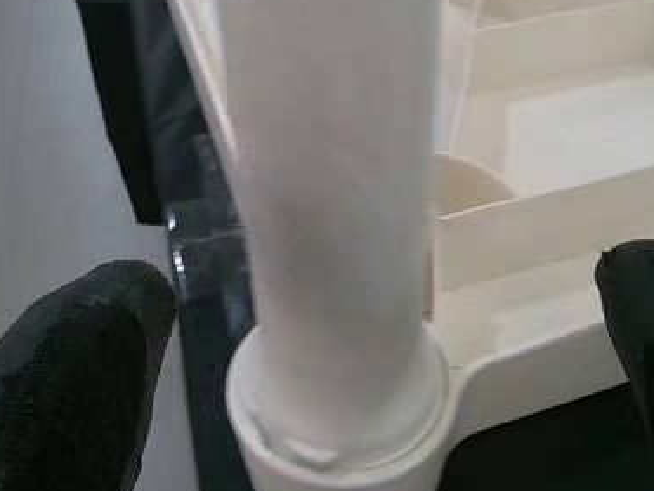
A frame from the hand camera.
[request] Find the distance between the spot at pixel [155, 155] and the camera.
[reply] Approx. 29.1 centimetres
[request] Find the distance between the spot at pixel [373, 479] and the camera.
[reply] Approx. 14.6 centimetres
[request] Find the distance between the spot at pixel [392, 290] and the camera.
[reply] Approx. 12.7 centimetres
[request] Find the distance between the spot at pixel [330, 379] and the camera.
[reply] Approx. 13.9 centimetres
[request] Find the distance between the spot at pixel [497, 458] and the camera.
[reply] Approx. 17.2 centimetres
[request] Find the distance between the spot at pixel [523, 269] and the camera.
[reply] Approx. 20.6 centimetres
